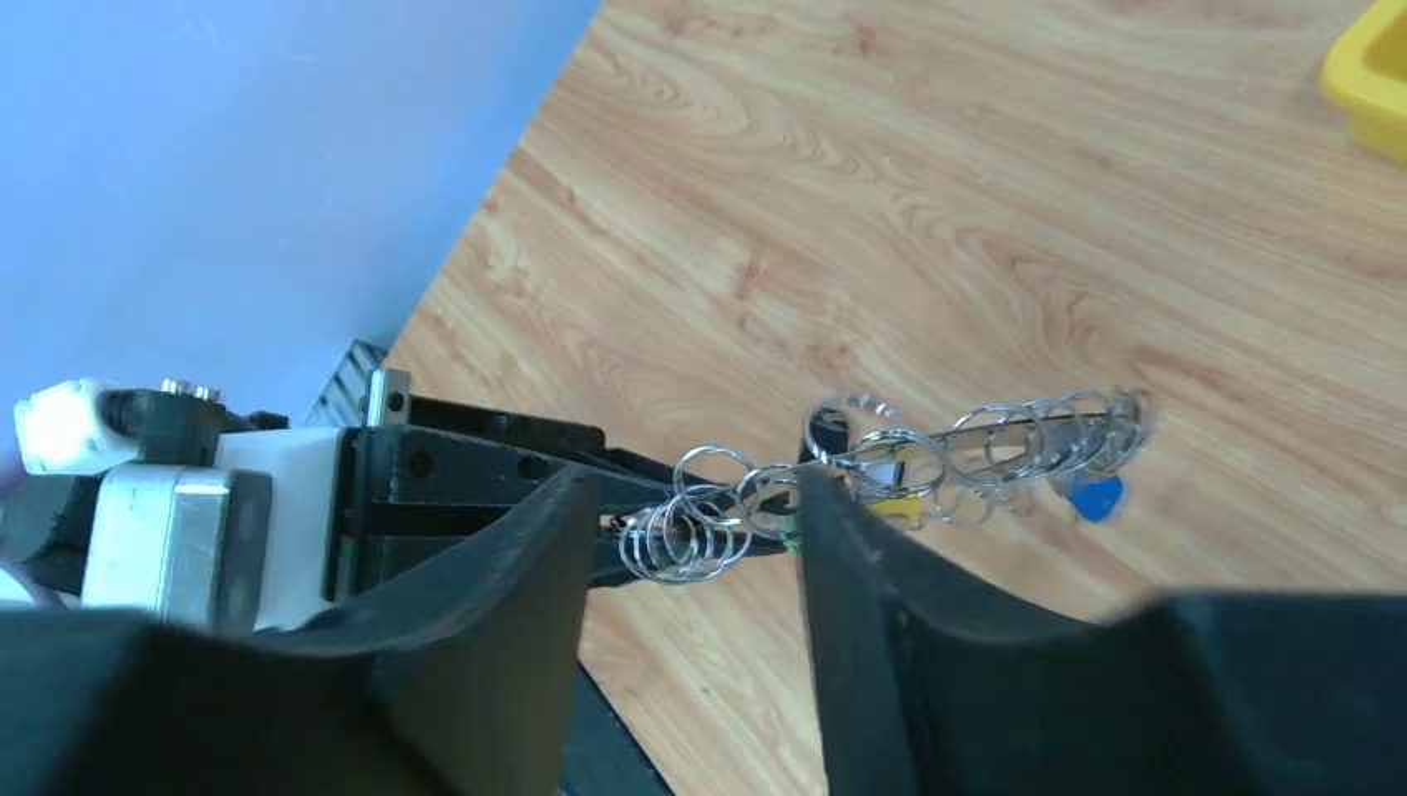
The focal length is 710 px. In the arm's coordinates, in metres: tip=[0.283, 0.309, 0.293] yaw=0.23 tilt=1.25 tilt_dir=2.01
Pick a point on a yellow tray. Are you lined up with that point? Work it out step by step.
Yellow tray: pixel (1364, 65)
Where the gripper would land, going straight down: (977, 563)
Error right in the picture ≈ 0.183 m
Error up in the picture ≈ 0.179 m
Picture right, in the arm's axes = (cos(yaw), sin(yaw)) = (cos(0.23), sin(0.23)) = (0.974, 0.228)
Picture up, in the arm's axes = (-sin(yaw), cos(yaw)) = (-0.228, 0.974)
Move = error right × picture right + error up × picture up = 0.183 × (0.974, 0.228) + 0.179 × (-0.228, 0.974) = (0.137, 0.216) m
Goal = tip + move = (0.283, 0.309) + (0.137, 0.216) = (0.420, 0.525) m
Length of the move = √(0.137² + 0.216²) = 0.256 m
Lined up (within 0.02 m)? 0.256 ≥ 0.02, so no
